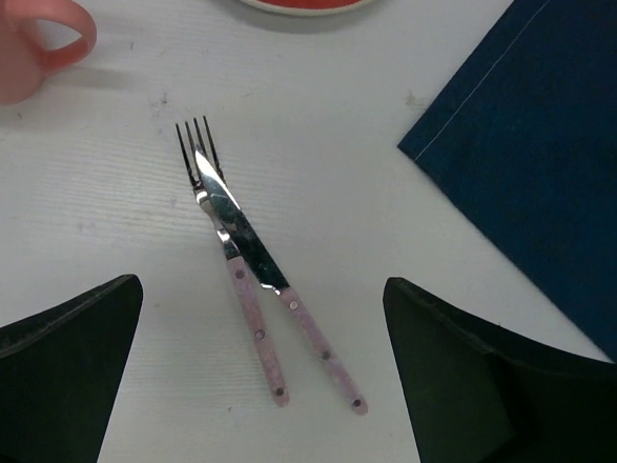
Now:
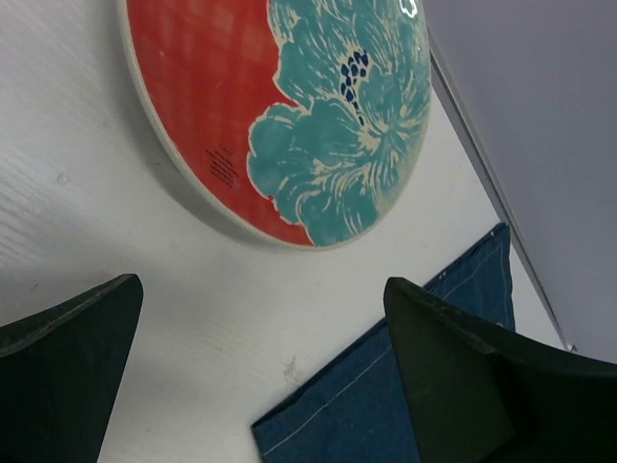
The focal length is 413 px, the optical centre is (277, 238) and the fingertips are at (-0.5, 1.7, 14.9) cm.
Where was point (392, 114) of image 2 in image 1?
out of view
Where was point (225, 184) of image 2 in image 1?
out of view
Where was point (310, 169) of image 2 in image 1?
out of view
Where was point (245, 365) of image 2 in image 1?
[370, 108]
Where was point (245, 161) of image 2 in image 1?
out of view
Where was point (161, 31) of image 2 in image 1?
out of view
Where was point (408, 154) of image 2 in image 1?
out of view
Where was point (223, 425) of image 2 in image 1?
[373, 150]
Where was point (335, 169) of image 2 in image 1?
out of view
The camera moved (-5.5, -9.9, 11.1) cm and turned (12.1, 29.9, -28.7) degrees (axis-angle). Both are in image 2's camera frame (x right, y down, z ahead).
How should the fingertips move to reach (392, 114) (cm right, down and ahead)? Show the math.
Same point in image 1: out of view, so can't triangulate
Depth ≈ 27.3 cm
Right of the camera = (x - centre x) * depth / focal length = (392 - 277) * 27.3 / 413 = 7.6 cm
Down from the camera = (y - centre y) * depth / focal length = (114 - 238) * 27.3 / 413 = -8.2 cm
Offset = (right, down, depth) - fingertips = (7.6, -8.2, 27.3) - (-0.5, 1.7, 14.9) = (8.1, -9.9, 12.4) cm
Between the fingers? no
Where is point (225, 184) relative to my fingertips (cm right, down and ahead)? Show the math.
Same point in image 1: out of view, so can't triangulate
Depth ≈ 18.2 cm
Right of the camera = (x - centre x) * depth / focal length = (225 - 277) * 18.2 / 413 = -2.3 cm
Down from the camera = (y - centre y) * depth / focal length = (184 - 238) * 18.2 / 413 = -2.4 cm
Offset = (right, down, depth) - fingertips = (-2.3, -2.4, 18.2) - (-0.5, 1.7, 14.9) = (-1.8, -4.1, 3.3) cm
Between the fingers? no
